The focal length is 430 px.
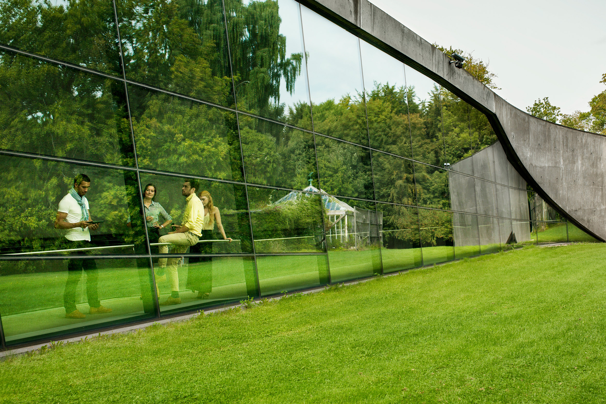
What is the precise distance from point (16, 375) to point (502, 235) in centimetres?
1745

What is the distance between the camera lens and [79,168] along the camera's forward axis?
586cm

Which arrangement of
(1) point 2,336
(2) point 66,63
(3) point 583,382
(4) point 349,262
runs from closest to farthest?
(3) point 583,382 → (1) point 2,336 → (2) point 66,63 → (4) point 349,262

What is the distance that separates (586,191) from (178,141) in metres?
20.4

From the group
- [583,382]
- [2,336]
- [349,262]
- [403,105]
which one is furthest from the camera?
[403,105]

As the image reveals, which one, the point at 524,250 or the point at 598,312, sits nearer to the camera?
the point at 598,312

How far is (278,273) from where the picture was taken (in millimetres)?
8414

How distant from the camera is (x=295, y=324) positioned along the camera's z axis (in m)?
6.20

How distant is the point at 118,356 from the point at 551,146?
67.1 ft

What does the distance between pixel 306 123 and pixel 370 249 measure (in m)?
3.80

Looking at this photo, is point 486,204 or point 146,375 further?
point 486,204

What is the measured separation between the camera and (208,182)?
739 centimetres

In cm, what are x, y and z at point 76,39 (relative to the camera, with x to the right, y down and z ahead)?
(-316, -228, 595)

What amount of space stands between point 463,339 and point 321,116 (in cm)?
624

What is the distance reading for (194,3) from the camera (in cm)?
740

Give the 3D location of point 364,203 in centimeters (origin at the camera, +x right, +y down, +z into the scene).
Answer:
(160, 3, 1105)

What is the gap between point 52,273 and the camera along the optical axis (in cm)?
545

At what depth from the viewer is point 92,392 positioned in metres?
3.79

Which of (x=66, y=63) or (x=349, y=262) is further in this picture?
(x=349, y=262)

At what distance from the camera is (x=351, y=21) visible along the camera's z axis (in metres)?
10.6

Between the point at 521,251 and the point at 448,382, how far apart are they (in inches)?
598

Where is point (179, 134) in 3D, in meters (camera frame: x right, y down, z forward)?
(-2.05, -1.13, 7.09)

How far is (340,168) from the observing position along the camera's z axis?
10398mm
